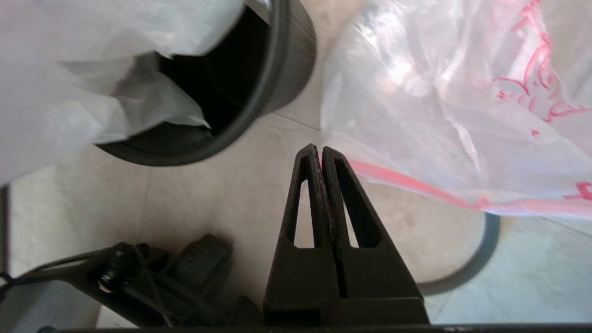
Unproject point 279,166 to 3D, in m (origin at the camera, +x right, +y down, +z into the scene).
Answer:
(-0.033, 0.000, 0.524)

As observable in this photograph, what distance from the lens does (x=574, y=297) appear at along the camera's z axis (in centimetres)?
45.0

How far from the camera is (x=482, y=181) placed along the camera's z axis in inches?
11.70

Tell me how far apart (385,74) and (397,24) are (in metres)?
0.059

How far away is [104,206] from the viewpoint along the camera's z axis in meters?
0.634

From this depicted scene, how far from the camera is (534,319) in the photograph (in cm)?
47.8

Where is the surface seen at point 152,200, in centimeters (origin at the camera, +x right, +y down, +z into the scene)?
(-29.4, 6.9, 60.1)

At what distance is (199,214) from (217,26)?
16.92 inches

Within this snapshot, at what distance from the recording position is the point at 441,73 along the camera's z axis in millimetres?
345

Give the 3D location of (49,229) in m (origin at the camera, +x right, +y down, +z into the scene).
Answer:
(-0.589, 0.150, 0.696)

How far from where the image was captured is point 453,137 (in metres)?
0.328

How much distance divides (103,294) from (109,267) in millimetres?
34

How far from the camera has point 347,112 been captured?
396mm

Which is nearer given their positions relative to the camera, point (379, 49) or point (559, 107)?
point (559, 107)

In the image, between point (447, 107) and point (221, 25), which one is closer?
point (221, 25)

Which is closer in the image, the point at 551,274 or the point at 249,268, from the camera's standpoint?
the point at 551,274

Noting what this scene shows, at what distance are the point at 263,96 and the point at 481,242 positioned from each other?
427 millimetres

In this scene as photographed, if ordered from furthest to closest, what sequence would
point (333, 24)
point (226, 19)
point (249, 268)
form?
point (249, 268)
point (333, 24)
point (226, 19)

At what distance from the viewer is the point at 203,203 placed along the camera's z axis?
1.919 ft

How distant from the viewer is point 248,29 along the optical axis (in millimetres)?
463

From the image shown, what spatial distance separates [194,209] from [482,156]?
1.639 feet

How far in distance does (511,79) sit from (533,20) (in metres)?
0.061

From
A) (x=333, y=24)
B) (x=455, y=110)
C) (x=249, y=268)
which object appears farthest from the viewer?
(x=249, y=268)
